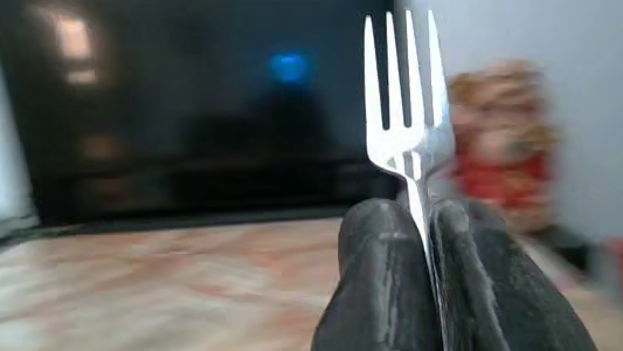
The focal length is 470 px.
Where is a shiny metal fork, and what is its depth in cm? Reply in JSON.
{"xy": [409, 152], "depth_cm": 11.5}
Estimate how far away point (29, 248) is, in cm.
88.5
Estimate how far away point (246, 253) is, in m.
0.780
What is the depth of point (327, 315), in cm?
7.0
